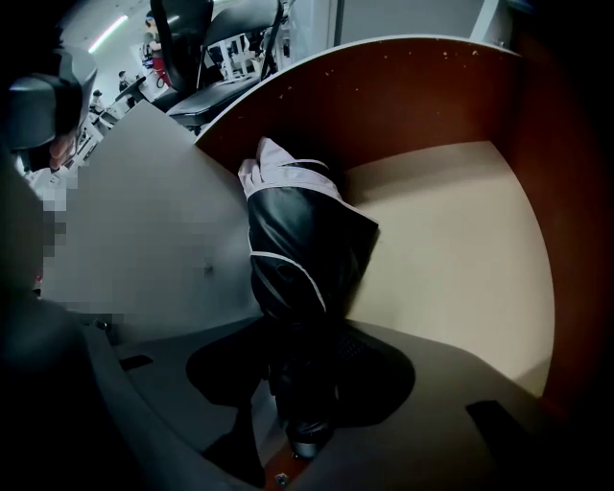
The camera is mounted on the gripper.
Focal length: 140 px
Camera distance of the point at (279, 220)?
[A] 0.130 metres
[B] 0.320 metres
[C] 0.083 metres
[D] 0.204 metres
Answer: [C]
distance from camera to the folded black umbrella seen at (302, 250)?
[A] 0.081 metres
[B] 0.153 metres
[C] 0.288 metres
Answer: [A]
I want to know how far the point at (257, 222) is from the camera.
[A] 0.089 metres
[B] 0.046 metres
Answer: [A]
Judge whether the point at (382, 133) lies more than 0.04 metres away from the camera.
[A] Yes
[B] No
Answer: [A]
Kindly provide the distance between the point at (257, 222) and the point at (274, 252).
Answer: 0.024 metres
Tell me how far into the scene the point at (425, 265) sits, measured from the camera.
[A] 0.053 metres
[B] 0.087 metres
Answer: [B]
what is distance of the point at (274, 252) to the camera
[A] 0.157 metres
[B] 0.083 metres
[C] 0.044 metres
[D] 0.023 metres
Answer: [B]
